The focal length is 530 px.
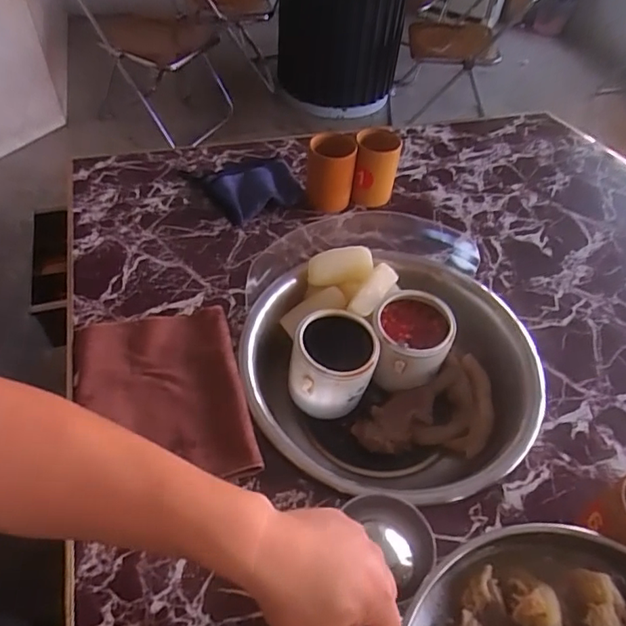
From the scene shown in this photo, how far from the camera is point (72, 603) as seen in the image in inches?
21.97

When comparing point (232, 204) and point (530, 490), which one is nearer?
point (530, 490)

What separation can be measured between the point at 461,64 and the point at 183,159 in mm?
1703

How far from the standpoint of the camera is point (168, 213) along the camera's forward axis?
3.125 feet

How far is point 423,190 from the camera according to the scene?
1041 millimetres

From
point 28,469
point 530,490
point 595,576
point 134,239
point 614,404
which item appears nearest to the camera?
point 28,469

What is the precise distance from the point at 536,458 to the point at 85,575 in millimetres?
562

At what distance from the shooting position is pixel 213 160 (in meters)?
1.064

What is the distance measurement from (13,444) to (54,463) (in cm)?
2.8

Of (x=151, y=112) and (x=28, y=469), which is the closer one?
(x=28, y=469)

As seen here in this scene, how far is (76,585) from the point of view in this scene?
565 mm

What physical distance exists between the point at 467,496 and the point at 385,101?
240.9 cm

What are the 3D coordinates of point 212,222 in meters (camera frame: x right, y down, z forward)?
(-0.176, -0.159, 0.922)

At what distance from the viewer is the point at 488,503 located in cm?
65.2

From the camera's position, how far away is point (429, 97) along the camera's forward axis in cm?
257.8

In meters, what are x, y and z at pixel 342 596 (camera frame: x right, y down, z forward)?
(0.019, 0.183, 0.340)

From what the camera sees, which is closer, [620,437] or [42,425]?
[42,425]

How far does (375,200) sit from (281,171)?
0.196m

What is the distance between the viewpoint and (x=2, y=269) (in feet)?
6.509

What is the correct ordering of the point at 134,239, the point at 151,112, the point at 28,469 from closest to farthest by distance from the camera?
the point at 28,469 → the point at 134,239 → the point at 151,112

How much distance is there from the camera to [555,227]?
3.270ft

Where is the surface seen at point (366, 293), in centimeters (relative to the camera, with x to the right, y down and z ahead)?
(8.5, -3.2, 83.9)

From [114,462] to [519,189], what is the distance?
971 millimetres
